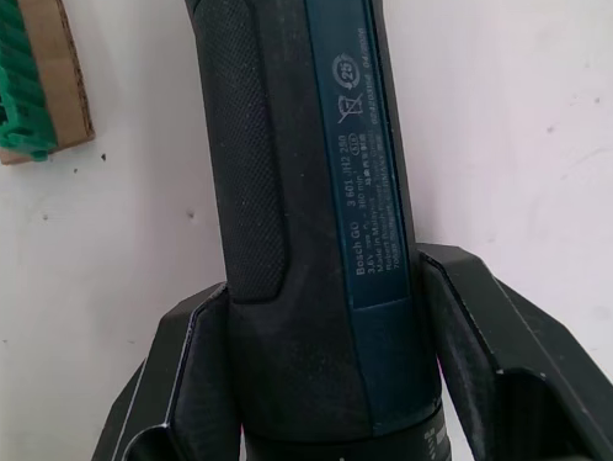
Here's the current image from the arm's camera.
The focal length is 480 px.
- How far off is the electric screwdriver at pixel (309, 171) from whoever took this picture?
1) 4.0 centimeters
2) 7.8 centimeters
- 2)
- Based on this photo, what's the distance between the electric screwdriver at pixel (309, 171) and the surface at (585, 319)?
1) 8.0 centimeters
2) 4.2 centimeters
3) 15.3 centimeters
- 1)
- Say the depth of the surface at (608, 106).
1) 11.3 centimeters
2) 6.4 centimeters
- 1)
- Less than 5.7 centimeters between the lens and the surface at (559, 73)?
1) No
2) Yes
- 1)
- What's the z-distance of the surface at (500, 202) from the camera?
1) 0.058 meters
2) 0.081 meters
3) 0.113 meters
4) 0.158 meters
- 3)
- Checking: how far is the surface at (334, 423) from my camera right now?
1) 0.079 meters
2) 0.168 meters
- 1)
